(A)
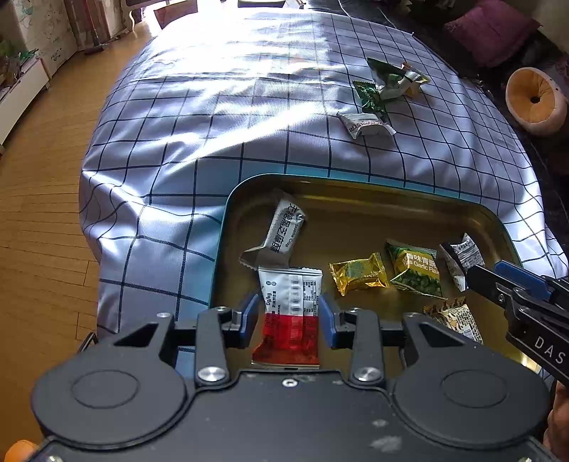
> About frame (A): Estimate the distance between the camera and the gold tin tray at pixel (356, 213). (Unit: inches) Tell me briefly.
Around 9.9 inches.
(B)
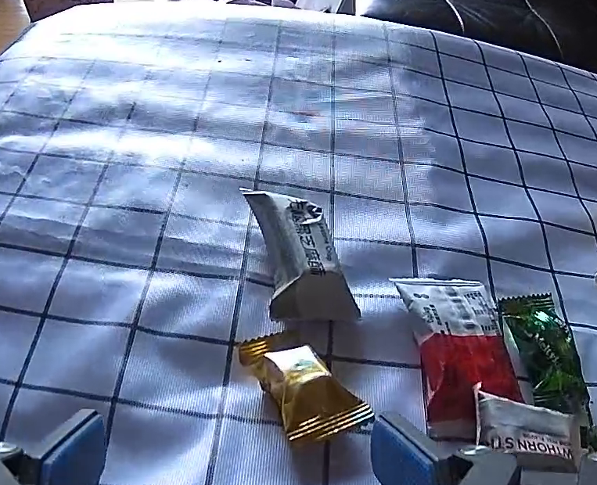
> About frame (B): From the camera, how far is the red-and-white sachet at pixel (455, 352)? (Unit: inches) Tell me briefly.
Roughly 9.2 inches from the viewpoint.
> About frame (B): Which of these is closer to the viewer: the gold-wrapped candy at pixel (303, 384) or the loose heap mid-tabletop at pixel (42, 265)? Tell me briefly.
Should be the gold-wrapped candy.
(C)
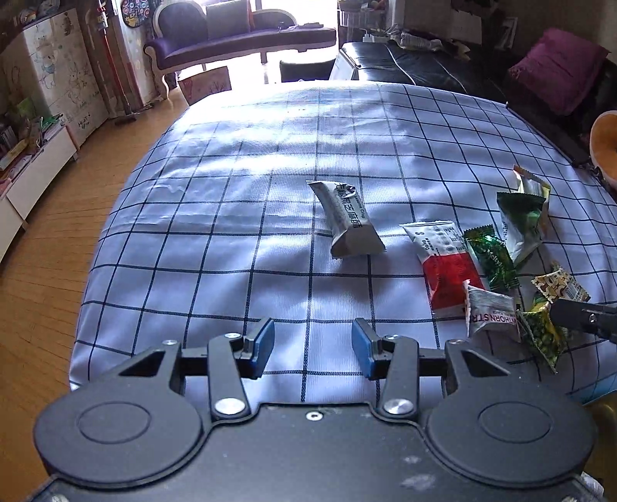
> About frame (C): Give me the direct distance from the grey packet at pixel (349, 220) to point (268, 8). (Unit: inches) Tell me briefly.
roughly 113.8 inches
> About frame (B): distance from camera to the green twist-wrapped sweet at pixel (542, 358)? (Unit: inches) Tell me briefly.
Its depth is about 9.6 inches.
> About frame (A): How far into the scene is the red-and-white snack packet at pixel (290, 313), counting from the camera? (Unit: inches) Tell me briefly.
7.1 inches.
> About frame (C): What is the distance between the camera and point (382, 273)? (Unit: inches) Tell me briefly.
It's roughly 7.9 inches from the lens.
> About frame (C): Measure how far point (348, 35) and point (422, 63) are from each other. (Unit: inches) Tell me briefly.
The distance is about 40.2 inches.
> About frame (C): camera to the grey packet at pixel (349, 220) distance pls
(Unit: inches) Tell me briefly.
About 7.9 inches.
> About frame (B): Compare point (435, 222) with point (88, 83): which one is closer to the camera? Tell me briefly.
The closer one is point (435, 222).
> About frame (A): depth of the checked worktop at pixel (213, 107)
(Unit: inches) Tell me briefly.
10.5 inches, roughly.
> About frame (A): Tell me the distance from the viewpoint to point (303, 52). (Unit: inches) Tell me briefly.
About 13.3 inches.
